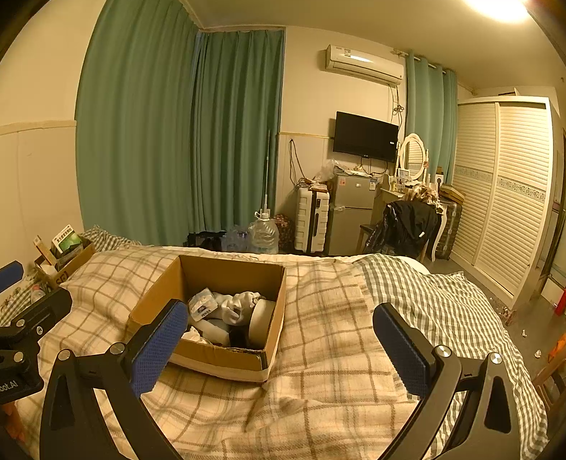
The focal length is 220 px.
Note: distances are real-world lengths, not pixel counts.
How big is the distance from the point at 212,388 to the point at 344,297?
0.282m

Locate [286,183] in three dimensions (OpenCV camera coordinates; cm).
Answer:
(3.5, -49.1, 232.7)

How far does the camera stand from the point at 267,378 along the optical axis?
27.6 cm

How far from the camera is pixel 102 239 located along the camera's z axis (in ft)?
2.041

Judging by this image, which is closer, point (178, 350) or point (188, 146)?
point (178, 350)

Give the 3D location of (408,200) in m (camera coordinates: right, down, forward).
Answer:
(0.878, -0.210, 1.375)

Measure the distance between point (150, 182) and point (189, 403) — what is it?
1.560 metres

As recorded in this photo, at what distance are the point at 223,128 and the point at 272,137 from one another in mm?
542

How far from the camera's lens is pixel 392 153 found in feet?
7.088

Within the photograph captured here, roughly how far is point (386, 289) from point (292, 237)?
1831 millimetres

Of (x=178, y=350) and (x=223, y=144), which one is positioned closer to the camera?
(x=178, y=350)

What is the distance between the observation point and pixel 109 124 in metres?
0.827

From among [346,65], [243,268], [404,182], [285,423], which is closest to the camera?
[285,423]

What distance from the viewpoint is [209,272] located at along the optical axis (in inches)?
16.56

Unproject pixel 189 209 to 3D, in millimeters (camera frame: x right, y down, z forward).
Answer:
(-1017, -223, 2263)

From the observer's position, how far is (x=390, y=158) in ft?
7.169

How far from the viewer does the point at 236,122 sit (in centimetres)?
213.0

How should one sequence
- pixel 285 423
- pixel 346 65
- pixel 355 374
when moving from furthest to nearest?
1. pixel 346 65
2. pixel 355 374
3. pixel 285 423

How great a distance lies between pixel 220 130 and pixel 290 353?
7.586ft

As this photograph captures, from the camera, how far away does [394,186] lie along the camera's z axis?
211.6 centimetres

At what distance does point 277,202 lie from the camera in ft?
7.861

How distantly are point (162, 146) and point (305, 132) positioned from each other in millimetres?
1405

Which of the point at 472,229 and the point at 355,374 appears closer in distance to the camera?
the point at 355,374
